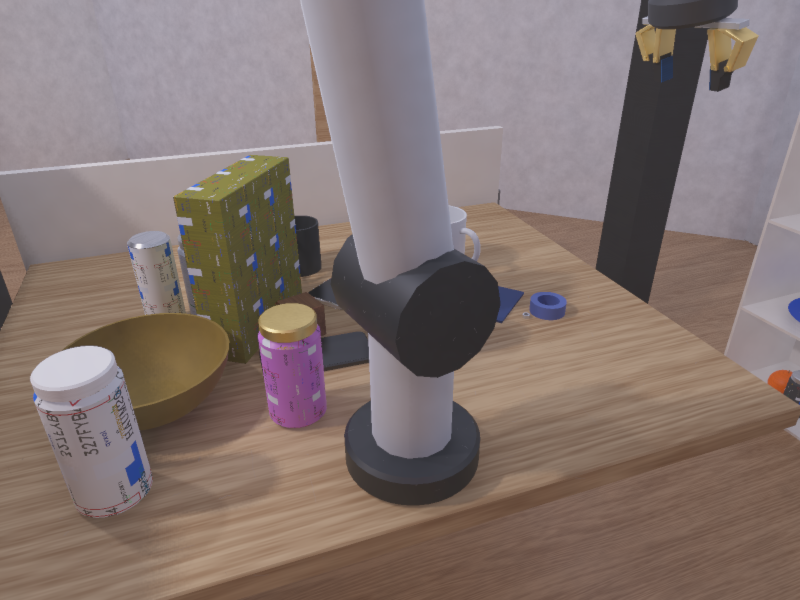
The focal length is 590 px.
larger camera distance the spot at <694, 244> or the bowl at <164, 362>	spot at <694, 244>
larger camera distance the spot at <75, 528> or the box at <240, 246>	box at <240, 246>
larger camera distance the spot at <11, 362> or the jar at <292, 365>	spot at <11, 362>
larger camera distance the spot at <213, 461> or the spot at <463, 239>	spot at <463, 239>
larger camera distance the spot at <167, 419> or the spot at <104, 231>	spot at <104, 231>
